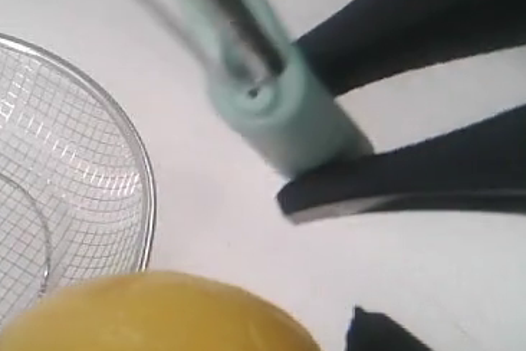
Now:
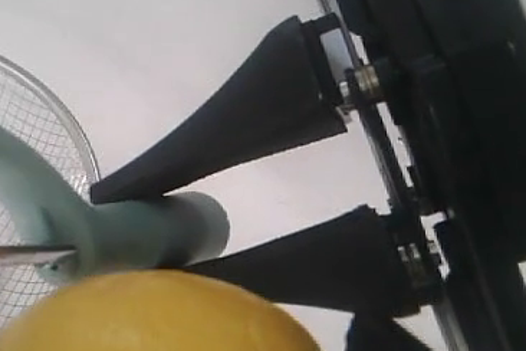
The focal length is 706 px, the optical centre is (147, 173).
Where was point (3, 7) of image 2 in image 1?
[55, 6]
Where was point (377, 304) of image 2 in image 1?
moved
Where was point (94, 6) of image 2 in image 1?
[144, 4]
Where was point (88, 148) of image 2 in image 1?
[141, 149]
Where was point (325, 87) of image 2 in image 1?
moved
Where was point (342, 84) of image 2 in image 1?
moved
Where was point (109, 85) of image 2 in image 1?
[160, 84]
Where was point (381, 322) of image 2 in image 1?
on the gripper
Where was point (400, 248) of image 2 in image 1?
moved
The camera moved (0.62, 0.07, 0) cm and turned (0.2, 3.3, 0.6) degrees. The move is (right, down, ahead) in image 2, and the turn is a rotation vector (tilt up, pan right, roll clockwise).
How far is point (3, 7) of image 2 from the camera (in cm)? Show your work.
Match in image 1: (55, 6)
Lens distortion: small
Without the rotation = (55, 6) rotated by (-0.2, -3.3, -0.6) degrees = (12, 8)
Parallax in x = 12 - 3 = 9 px, too small to triangulate
Depth by eye: about 48.8 cm
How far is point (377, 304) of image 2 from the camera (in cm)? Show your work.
Match in image 1: it moved, so can't triangulate
Depth by eye: about 16.2 cm
